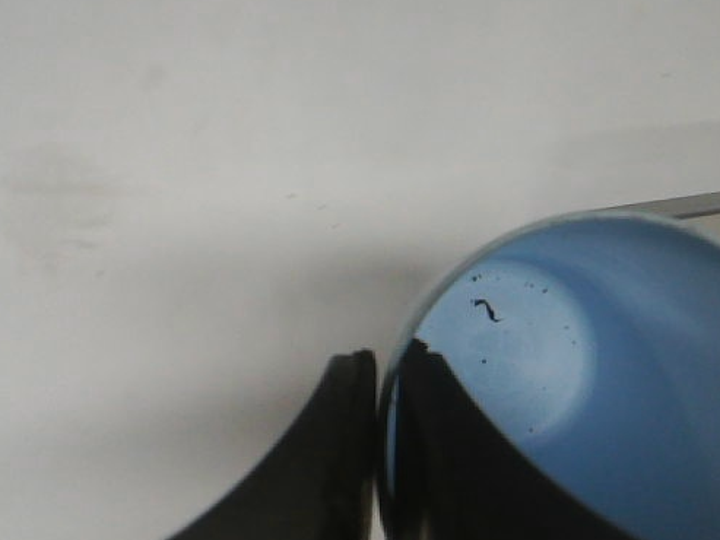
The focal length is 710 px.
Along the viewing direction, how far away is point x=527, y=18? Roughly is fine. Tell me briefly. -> It's about 306 millimetres away.
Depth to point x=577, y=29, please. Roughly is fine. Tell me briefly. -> Maybe 310 millimetres.
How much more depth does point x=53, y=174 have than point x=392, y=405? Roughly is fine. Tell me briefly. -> 151 millimetres behind.
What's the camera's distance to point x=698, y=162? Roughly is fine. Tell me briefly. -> Roughly 316 millimetres.
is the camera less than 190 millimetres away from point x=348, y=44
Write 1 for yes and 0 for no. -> 0
